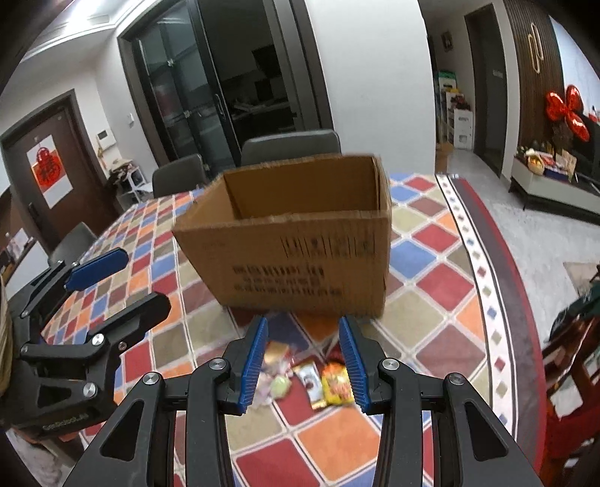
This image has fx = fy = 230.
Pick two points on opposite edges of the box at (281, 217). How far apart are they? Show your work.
Actual span ~ 20.1 cm
Edge pixels: (280, 310), (282, 161)
Apparent span = sqrt((282 - 280)**2 + (310 - 161)**2) = 149 px
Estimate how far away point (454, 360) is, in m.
0.20
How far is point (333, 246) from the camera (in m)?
0.20
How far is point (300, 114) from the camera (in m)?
1.38
